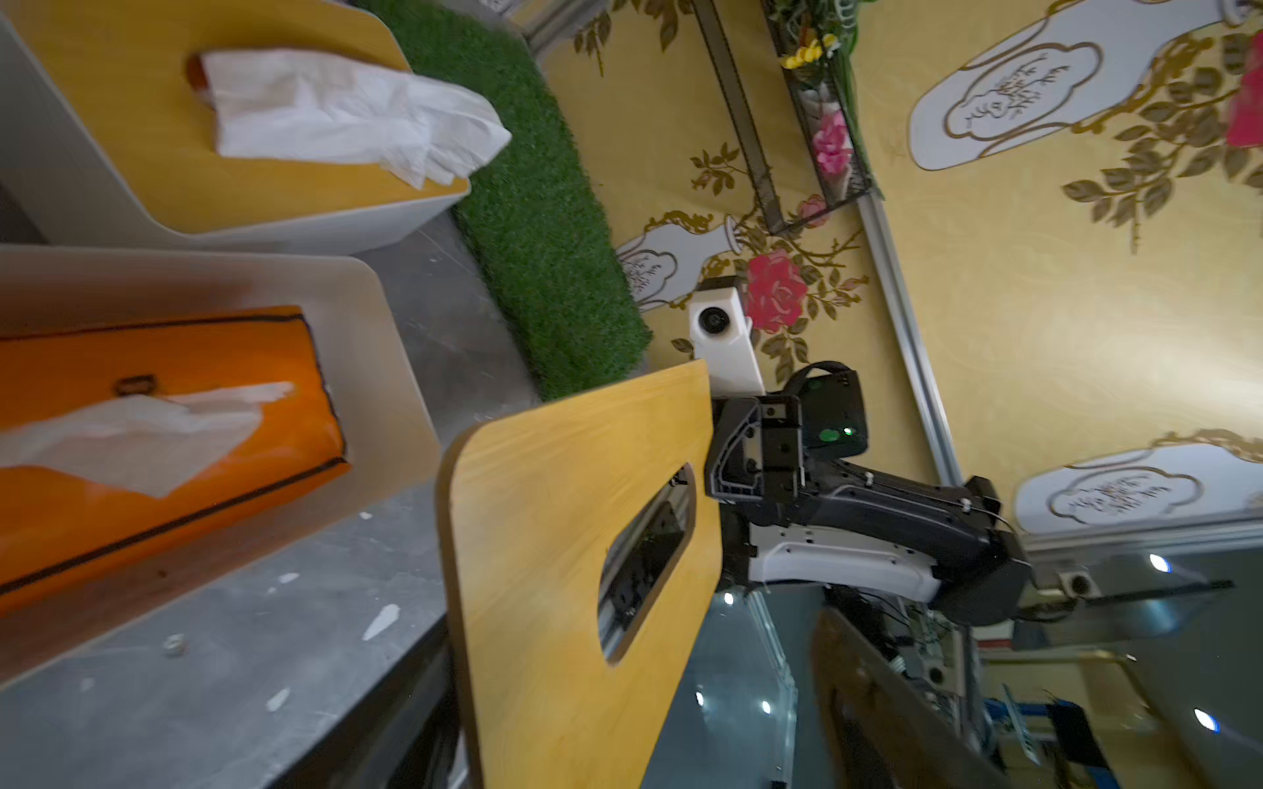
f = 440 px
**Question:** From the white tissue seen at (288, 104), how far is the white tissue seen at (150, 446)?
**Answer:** 159 mm

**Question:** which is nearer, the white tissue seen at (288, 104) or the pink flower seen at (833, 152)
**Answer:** the white tissue

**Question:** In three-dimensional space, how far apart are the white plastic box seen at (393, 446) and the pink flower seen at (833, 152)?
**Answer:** 587 mm

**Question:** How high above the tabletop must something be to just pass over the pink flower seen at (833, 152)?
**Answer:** 372 mm

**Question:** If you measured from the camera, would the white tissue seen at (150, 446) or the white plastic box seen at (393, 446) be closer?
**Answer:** the white tissue

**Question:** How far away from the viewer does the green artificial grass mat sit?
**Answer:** 565 mm

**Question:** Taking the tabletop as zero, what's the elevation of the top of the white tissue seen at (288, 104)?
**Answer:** 170 mm

